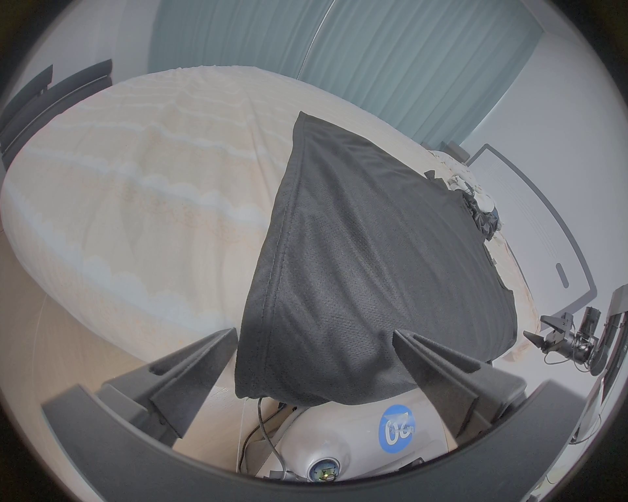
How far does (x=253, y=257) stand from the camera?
10.0 cm

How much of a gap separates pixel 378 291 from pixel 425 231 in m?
0.15

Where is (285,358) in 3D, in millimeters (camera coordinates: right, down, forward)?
(-15, 58, 82)

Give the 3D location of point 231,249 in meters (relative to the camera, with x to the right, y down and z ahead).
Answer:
(-0.049, -0.001, 0.097)

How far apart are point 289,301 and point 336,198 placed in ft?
0.36

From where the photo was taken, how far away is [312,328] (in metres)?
0.09

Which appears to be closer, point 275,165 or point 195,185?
point 195,185

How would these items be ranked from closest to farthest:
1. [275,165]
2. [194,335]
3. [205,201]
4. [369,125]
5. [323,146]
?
[194,335], [205,201], [275,165], [323,146], [369,125]

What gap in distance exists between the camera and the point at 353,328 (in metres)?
0.10

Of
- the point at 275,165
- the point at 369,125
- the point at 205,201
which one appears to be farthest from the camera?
the point at 369,125

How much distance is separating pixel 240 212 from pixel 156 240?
0.06 metres

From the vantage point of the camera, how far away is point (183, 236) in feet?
0.29

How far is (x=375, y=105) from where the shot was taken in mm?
1159

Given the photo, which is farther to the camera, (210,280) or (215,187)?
(215,187)

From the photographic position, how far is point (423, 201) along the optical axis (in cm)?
26.7

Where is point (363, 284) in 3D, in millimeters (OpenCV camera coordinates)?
(37, 24, 119)

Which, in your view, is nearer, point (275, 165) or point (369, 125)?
point (275, 165)

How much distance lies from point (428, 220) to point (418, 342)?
0.750 feet

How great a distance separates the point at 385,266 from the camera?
139 millimetres

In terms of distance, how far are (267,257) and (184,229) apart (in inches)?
2.20

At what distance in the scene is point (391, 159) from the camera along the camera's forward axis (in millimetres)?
332

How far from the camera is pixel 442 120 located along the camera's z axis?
114.6 centimetres

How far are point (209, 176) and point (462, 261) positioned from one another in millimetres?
356
